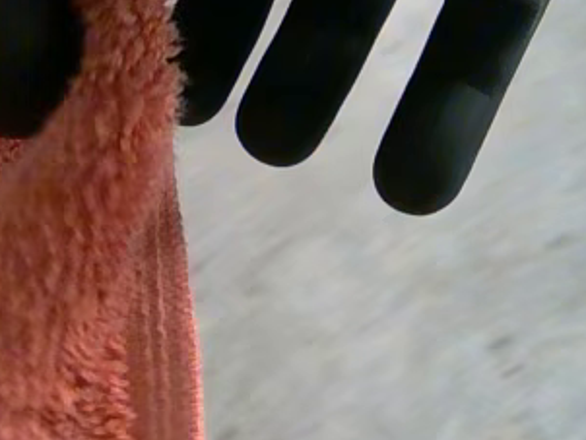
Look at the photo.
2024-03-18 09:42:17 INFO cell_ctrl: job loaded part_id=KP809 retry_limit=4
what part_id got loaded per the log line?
KP809
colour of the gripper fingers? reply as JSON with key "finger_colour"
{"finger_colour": "black"}
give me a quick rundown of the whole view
Several dark, rounded gripper fingers reach in from the top. A fuzzy salmon-coloured towel with a flat woven band near its edge hangs down the left side. Behind it all is a blurry, mottled pale grey surface.
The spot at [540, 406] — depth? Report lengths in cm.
67.1
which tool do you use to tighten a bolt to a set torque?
A torque wrench
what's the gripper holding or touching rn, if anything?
It's touching a fluffy, coral-coloured towel on the left, and looks to be holding it.
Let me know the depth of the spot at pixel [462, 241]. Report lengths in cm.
70.2
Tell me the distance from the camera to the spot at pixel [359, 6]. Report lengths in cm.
13.2
